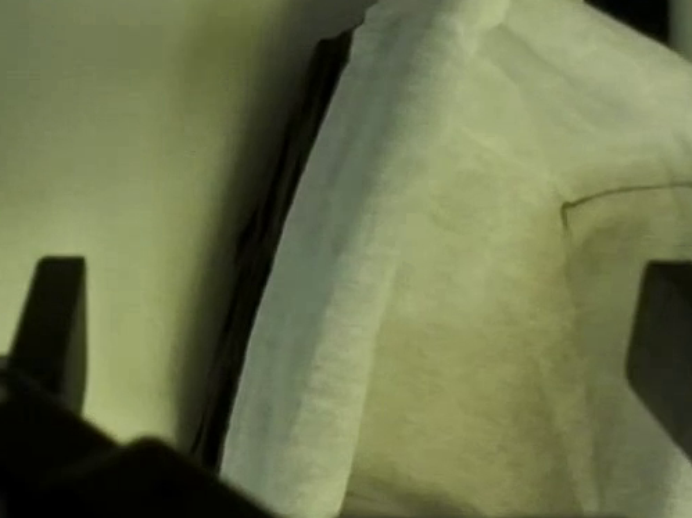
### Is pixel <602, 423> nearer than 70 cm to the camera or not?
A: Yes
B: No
A

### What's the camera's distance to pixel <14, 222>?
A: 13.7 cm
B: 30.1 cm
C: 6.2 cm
B

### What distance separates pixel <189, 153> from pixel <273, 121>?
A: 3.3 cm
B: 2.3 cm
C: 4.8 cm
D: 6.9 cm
A

